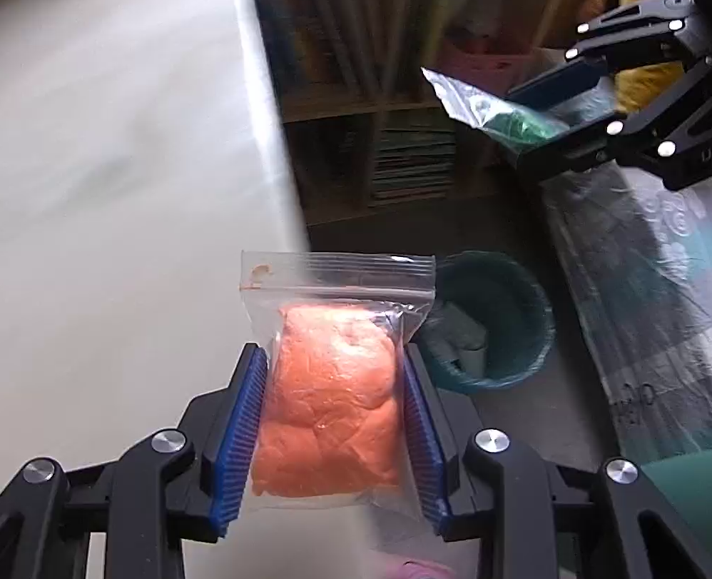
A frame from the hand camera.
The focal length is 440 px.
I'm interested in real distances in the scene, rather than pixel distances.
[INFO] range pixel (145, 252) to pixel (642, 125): 22 centimeters
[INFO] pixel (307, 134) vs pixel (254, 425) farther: pixel (307, 134)
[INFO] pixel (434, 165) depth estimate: 100 centimeters
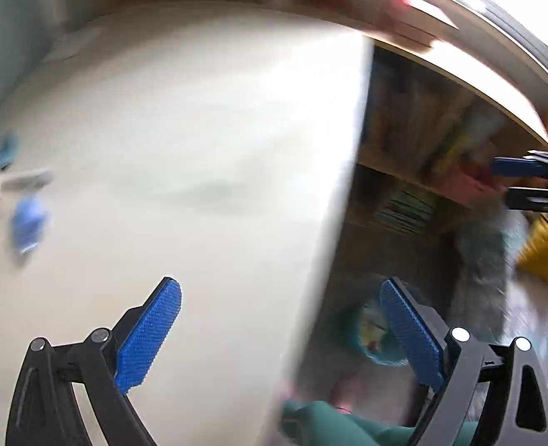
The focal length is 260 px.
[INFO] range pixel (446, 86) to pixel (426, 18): 16 centimeters
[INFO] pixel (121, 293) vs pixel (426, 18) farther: pixel (426, 18)
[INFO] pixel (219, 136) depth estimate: 21 centimeters
